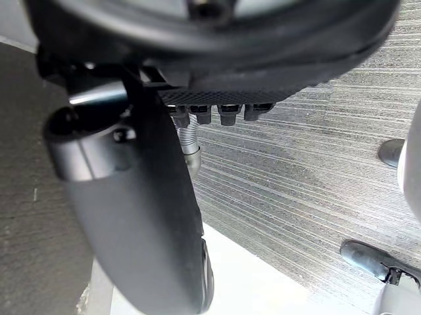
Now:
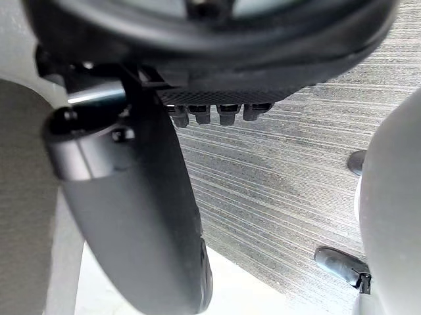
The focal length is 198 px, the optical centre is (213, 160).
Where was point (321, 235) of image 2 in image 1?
[348, 229]
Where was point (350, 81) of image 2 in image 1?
[382, 65]
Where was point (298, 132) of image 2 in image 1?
[324, 121]
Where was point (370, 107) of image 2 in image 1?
[403, 93]
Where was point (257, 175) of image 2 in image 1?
[279, 167]
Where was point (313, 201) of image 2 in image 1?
[339, 193]
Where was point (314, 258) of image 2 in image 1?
[339, 252]
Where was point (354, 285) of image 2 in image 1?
[383, 280]
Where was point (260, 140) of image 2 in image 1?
[283, 131]
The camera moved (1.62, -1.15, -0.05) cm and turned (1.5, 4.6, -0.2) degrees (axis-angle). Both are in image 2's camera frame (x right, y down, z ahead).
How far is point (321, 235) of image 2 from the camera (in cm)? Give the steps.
Match in image 1: (348, 229)
Lens distortion: small
With the camera's turn undone = (348, 229) rotated by (-1.5, -4.6, 0.2) degrees = (327, 232)
Disparity in x = 327 - 321 = 6 px, too small to triangulate
Depth ≈ 59.9 cm
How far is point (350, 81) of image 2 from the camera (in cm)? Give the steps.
Match in image 1: (382, 65)
Lens distortion: small
With the camera's turn undone = (382, 65) rotated by (-1.5, -4.6, 0.2) degrees = (355, 77)
Disparity in x = 355 - 350 = 5 px, too small to triangulate
Depth ≈ 55.9 cm
